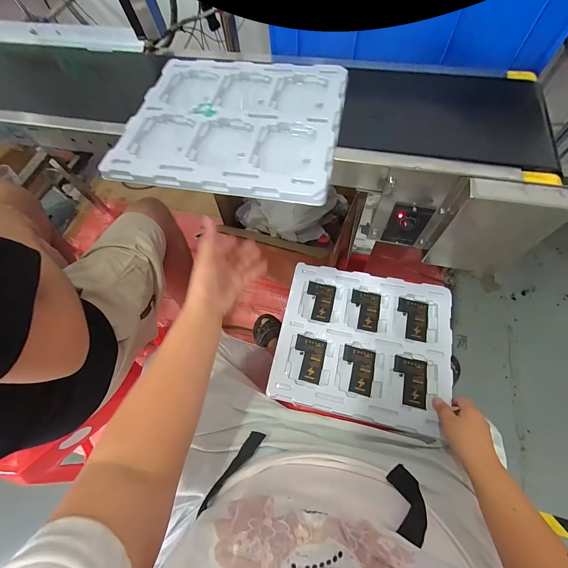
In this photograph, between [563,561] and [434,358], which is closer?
[563,561]

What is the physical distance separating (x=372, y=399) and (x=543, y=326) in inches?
37.97

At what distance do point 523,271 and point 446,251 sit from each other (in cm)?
77.2

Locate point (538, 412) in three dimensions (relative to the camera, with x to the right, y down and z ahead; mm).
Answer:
(837, 421, 903)

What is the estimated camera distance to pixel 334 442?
0.448 meters

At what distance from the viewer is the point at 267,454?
37.6 cm

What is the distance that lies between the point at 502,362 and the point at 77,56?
1.782 meters

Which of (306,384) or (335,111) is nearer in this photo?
(335,111)

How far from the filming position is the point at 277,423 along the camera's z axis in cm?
44.7

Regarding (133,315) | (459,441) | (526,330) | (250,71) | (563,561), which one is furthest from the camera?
(526,330)

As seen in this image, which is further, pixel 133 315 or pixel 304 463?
pixel 133 315

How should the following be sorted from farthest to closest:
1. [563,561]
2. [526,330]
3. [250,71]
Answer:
[526,330]
[250,71]
[563,561]

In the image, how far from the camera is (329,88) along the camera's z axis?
42.6 cm

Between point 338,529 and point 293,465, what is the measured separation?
0.456ft

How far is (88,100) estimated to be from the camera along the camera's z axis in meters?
1.019

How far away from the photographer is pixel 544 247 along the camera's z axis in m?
1.084

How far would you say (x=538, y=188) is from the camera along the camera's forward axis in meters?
0.340

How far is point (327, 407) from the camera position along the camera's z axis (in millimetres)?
477

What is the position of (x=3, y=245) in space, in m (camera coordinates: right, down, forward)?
(-0.334, -0.046, 0.327)

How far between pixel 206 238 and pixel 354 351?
34.3 centimetres

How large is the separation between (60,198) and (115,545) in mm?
1645

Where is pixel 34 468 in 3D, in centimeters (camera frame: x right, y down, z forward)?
(-47.4, 35.0, 52.3)

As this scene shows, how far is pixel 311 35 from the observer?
58.0 cm
